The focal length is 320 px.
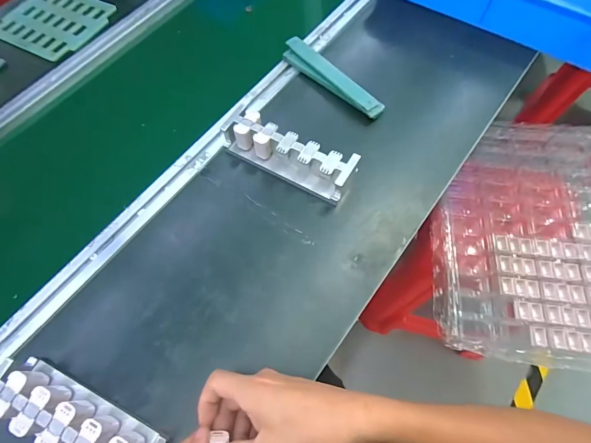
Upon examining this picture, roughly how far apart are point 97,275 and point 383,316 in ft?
2.85

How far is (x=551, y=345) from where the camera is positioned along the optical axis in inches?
22.69

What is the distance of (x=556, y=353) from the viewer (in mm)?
573

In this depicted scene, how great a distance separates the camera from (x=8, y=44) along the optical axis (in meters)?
0.61

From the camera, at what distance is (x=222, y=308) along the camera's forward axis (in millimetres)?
378

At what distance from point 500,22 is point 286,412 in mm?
671

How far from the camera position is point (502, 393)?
972 millimetres

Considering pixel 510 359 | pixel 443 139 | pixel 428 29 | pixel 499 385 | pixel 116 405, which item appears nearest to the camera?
pixel 116 405

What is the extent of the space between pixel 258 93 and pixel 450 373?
0.96m

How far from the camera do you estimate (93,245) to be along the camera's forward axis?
0.42 meters

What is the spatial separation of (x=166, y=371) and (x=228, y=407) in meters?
0.10

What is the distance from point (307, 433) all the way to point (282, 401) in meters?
0.03

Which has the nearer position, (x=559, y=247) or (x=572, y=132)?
(x=559, y=247)

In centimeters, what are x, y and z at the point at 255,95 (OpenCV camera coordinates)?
(-6.9, -20.7, 54.2)

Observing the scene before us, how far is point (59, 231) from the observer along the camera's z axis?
82.5 cm

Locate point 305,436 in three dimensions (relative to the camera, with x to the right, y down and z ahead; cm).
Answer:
(0.7, 16.7, 24.0)

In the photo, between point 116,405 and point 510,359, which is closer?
point 116,405

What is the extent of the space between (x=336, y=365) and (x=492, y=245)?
0.60 meters

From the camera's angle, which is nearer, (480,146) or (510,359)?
(510,359)

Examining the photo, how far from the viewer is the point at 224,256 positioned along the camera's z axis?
40.5 centimetres

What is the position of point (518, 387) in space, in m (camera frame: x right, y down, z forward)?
(0.662, 0.500, 0.979)

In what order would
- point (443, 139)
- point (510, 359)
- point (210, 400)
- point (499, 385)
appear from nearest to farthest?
point (210, 400) → point (510, 359) → point (443, 139) → point (499, 385)

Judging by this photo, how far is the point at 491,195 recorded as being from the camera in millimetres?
715
